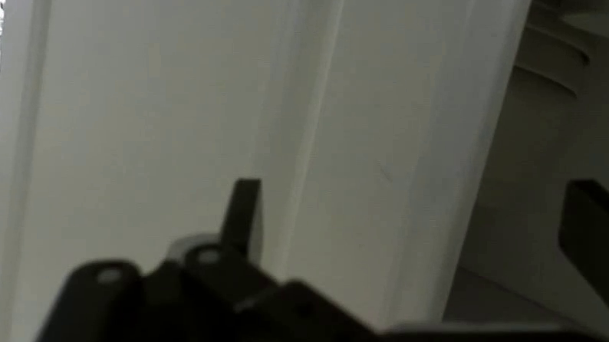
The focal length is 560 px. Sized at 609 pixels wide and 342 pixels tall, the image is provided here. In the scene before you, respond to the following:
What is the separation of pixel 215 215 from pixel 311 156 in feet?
0.215

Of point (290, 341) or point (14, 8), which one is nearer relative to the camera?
point (290, 341)

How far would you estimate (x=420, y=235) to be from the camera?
0.612ft

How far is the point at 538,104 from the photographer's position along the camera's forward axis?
13.46 inches

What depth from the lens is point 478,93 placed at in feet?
0.561

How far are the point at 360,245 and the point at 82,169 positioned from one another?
0.205m

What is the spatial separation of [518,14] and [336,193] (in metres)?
0.087

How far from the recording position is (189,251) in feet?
0.385

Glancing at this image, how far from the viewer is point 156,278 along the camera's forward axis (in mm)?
118

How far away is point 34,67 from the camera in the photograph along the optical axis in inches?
14.61

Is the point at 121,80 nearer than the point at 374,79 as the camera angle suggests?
No

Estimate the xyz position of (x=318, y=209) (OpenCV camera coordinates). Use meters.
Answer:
(0.005, 0.015, 0.214)

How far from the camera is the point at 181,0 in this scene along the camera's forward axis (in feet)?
0.873

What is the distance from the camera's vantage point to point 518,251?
463mm

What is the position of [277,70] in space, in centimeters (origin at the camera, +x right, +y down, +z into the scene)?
(-1.1, -4.1, 22.6)

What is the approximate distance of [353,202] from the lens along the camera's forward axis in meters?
0.203

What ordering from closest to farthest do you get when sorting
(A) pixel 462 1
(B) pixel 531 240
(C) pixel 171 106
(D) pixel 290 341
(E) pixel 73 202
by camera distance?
(D) pixel 290 341 < (A) pixel 462 1 < (C) pixel 171 106 < (E) pixel 73 202 < (B) pixel 531 240

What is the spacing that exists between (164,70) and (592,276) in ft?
0.690

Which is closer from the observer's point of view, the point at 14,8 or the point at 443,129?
the point at 443,129

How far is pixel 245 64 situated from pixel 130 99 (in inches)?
3.60

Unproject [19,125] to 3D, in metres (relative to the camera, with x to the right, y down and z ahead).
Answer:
(-0.194, -0.031, 0.385)

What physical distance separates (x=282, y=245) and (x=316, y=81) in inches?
2.65

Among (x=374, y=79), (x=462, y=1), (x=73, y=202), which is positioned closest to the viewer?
(x=462, y=1)
